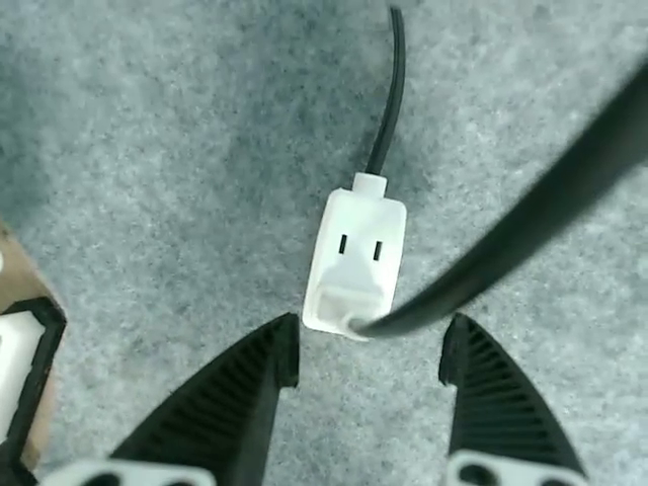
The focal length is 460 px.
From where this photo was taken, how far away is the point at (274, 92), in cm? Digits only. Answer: 16.7
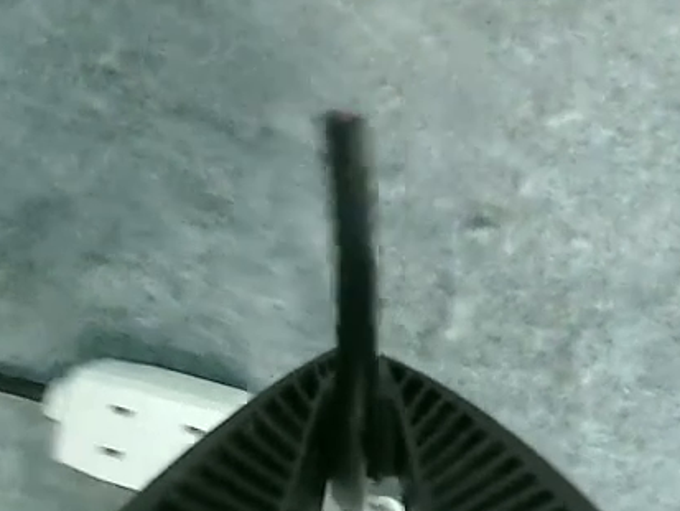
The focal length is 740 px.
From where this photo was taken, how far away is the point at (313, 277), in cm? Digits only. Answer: 22.2
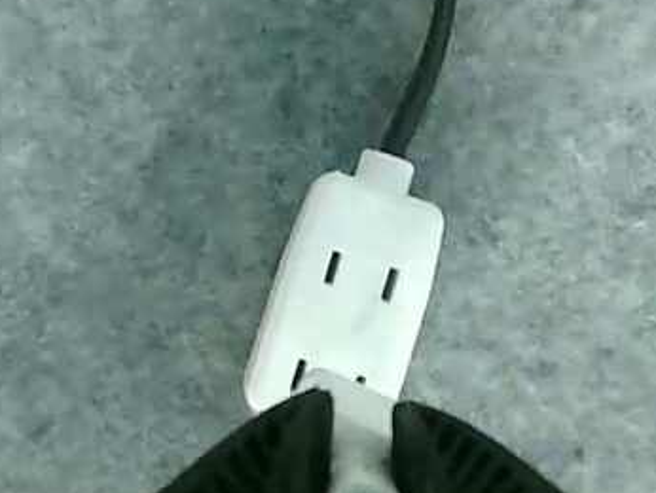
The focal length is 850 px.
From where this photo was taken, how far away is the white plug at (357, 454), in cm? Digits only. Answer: 12.3
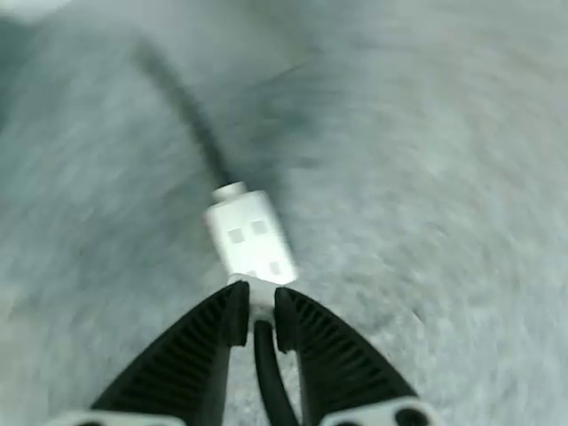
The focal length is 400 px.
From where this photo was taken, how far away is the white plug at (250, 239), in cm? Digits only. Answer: 20.1
